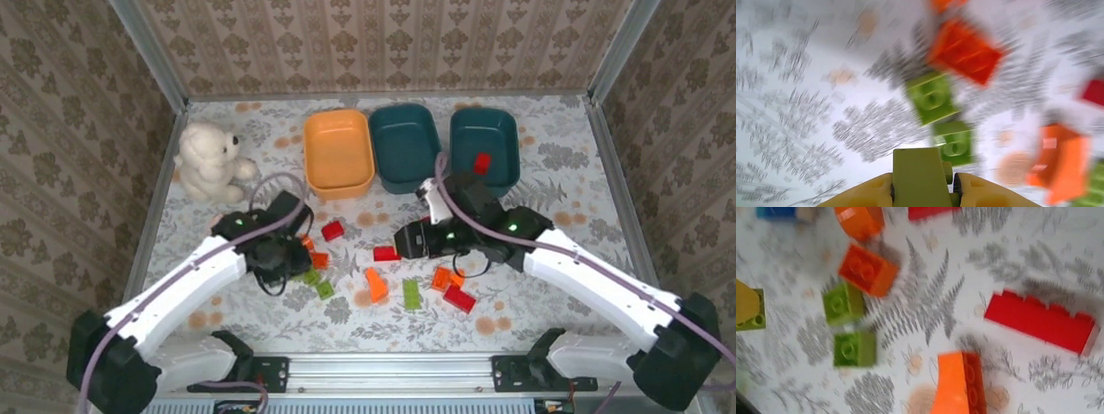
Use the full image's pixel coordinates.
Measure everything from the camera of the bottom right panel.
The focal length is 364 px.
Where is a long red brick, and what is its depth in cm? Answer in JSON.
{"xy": [1040, 321], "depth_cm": 21.8}
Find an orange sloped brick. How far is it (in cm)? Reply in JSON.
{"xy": [953, 411], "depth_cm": 24.5}
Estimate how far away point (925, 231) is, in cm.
30.7
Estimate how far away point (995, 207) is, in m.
0.274
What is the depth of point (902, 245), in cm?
32.0
